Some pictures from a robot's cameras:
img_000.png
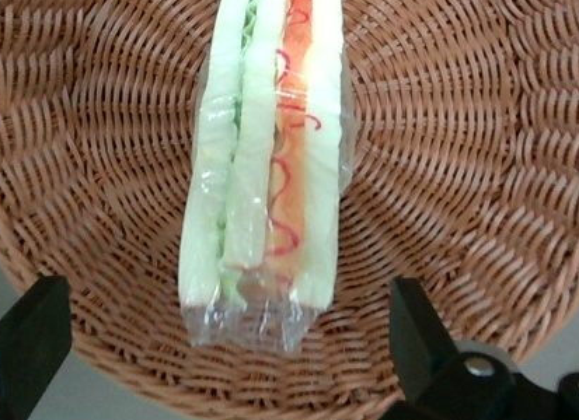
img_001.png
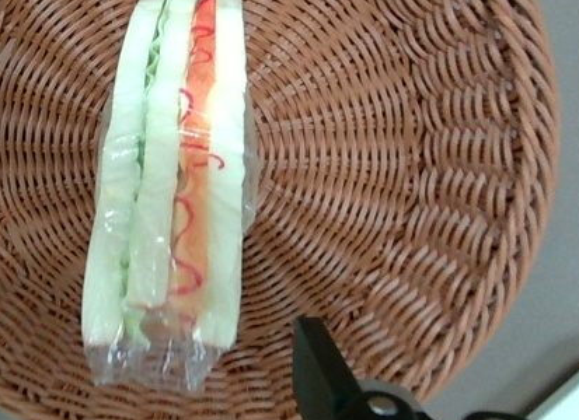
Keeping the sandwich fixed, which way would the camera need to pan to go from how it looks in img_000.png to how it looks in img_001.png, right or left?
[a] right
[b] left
a
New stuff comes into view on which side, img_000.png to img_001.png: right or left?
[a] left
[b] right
b
